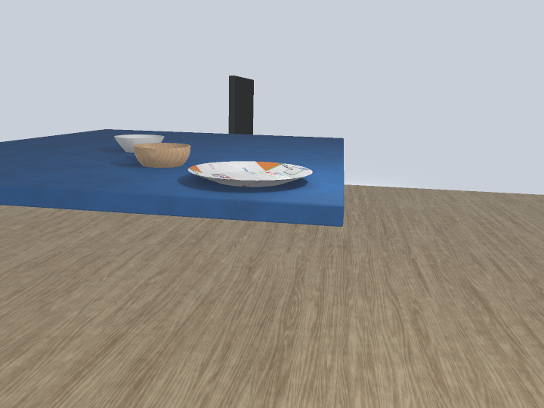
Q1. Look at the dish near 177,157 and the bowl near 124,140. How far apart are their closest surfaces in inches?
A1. 5.2

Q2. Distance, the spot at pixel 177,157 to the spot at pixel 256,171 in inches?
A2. 6.4

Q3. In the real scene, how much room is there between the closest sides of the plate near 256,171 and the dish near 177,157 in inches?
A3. 3.2

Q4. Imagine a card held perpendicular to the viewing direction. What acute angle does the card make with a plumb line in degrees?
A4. 13

